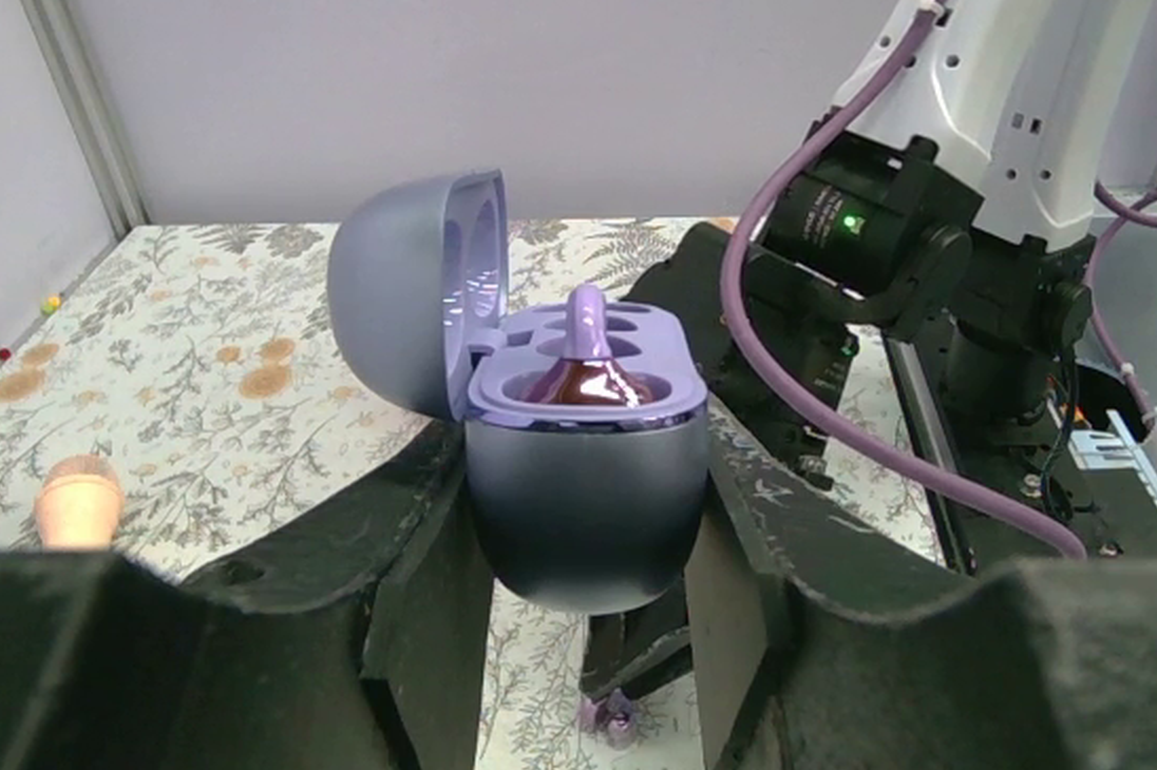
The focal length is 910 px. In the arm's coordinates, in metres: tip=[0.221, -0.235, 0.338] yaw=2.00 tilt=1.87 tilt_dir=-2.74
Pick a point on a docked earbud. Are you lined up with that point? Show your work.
Docked earbud: at (583, 347)
Going straight down, the gripper lands: below the image
Error right in the image ≈ 0.002 m
Error up in the image ≈ -0.020 m (measured in the arm's xy plane; from this camera angle, the point appears above the landing spot)
Image right, in the arm's axes = (cos(yaw), sin(yaw)) = (cos(2.00), sin(2.00)) = (-0.416, 0.909)
Image up, in the arm's axes = (-sin(yaw), cos(yaw)) = (-0.909, -0.416)
Move = error right · image right + error up · image up = 0.002 · (-0.416, 0.909) + (-0.020) · (-0.909, -0.416) = (0.017, 0.010) m
Target = tip + move = (0.221, -0.235) + (0.017, 0.010) = (0.238, -0.225) m
Length of the move = √(0.017² + 0.010²) = 0.01972 m
Lined up (within 0.02 m)? 0.01972 < 0.02, so yes
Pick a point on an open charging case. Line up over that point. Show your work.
Open charging case: at (577, 486)
Going straight down, the gripper lands: below the image
Error right in the image ≈ 0.000 m
Error up in the image ≈ -0.038 m (measured in the arm's xy plane; from this camera angle, the point appears above the landing spot)
Image right, in the arm's axes = (cos(yaw), sin(yaw)) = (cos(2.00), sin(2.00)) = (-0.416, 0.909)
Image up, in the arm's axes = (-sin(yaw), cos(yaw)) = (-0.909, -0.416)
Move = error right · image right + error up · image up = 0.000 · (-0.416, 0.909) + (-0.038) · (-0.909, -0.416) = (0.035, 0.016) m
Target = tip + move = (0.221, -0.235) + (0.035, 0.016) = (0.256, -0.219) m
Length of the move = √(0.035² + 0.016²) = 0.038 m
Lined up before the move (within 0.02 m)? 0.038 ≥ 0.02, so no
